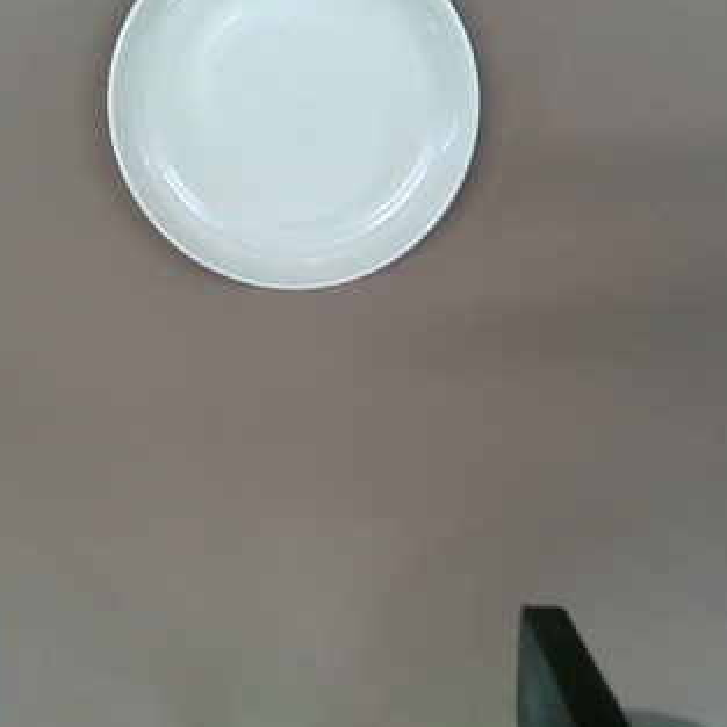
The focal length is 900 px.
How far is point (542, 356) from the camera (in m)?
0.561
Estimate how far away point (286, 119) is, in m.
0.502
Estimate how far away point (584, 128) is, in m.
0.513
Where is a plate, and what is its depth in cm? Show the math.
Position in the image: (298, 91)
Endpoints: (110, 102), (477, 102)
Apparent size = 477 - 110 = 367 px
Physical size ≈ 19.8 cm
Depth = focal length × physical size / apparent size = 900 × 19.8 / 367 = 48.6 cm
